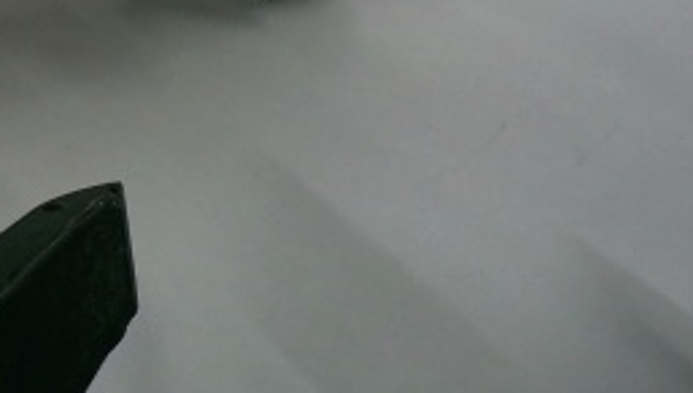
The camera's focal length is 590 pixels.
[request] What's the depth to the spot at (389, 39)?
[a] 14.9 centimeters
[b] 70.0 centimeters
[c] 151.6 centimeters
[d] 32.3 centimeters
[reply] [a] 14.9 centimeters
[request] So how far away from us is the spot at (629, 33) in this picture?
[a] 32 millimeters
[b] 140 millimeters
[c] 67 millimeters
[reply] [b] 140 millimeters
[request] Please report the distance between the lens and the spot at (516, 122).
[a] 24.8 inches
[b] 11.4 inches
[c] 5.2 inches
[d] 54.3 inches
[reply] [c] 5.2 inches
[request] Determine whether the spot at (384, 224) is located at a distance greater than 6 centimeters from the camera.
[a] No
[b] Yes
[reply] [b] Yes
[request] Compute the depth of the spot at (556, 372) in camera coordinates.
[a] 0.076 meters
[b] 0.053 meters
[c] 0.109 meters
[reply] [c] 0.109 meters
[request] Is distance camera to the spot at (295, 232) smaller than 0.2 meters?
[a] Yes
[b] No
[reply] [a] Yes
